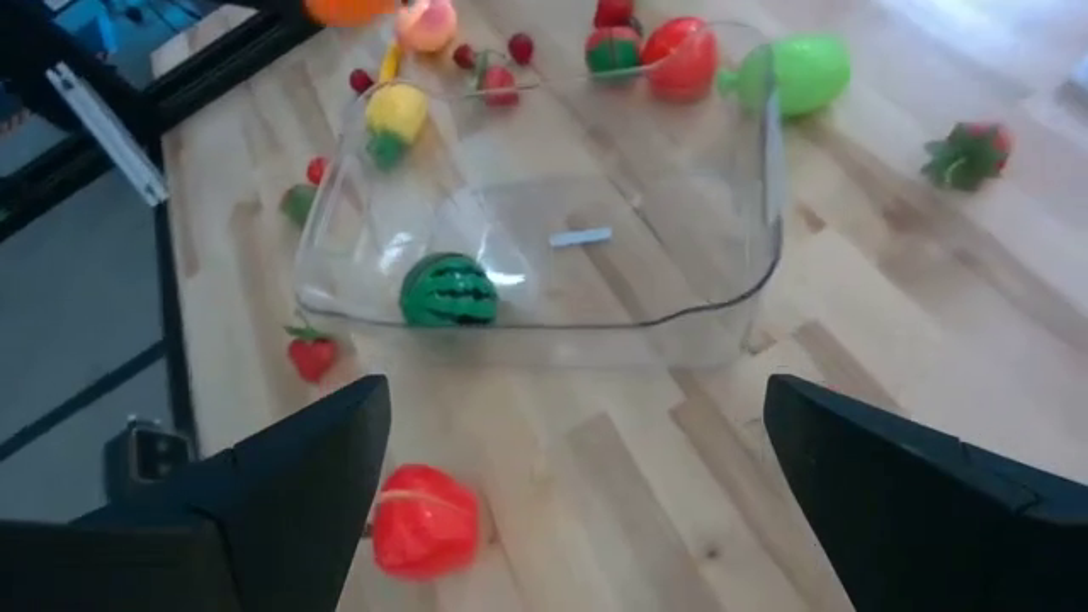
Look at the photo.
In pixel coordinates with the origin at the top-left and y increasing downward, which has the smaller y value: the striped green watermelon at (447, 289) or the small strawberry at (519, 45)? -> the small strawberry
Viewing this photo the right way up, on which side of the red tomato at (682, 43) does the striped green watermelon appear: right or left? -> left
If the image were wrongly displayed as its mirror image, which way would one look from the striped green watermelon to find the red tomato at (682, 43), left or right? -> left
